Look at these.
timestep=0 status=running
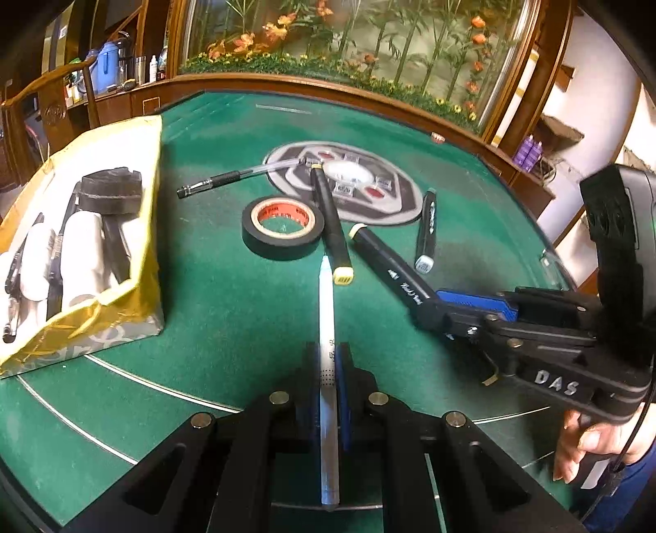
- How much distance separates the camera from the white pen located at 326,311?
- 14.7 cm.
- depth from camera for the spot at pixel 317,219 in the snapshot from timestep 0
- 18.8 cm.
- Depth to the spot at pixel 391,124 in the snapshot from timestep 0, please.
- 53.3 cm.
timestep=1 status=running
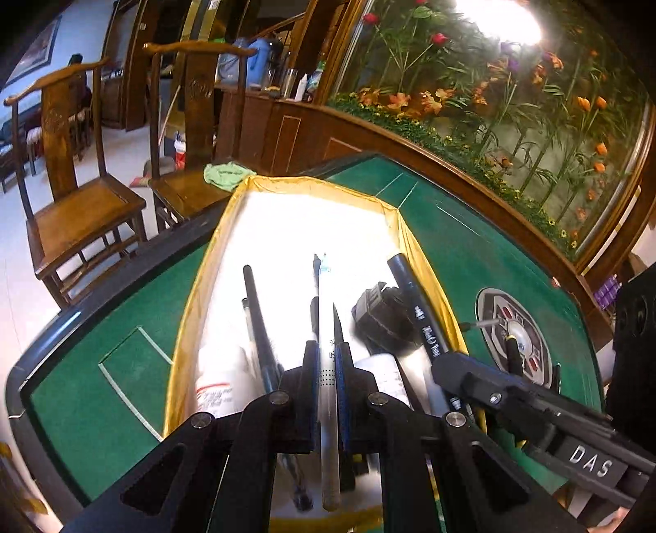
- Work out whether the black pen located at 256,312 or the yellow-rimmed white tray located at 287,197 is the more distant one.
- The yellow-rimmed white tray.
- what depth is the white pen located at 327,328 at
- 13.7 cm.
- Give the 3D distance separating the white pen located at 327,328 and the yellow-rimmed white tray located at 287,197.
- 18.0 cm.
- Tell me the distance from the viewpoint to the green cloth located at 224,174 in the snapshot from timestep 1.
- 82.4 cm.
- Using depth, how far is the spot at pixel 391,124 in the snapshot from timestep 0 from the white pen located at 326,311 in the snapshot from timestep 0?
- 59.6 cm.
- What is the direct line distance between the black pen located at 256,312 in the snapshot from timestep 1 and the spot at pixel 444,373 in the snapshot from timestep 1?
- 12.4 cm.
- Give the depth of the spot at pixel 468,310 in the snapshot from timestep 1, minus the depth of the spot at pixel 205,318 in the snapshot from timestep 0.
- 14.6 cm.
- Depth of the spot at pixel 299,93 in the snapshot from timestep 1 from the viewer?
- 114.7 cm.
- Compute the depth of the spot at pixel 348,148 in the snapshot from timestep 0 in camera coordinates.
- 33.8 cm.
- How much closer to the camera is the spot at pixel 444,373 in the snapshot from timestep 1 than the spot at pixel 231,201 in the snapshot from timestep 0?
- 9.9 cm.
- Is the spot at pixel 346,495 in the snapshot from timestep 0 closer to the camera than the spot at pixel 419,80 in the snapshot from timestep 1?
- Yep.
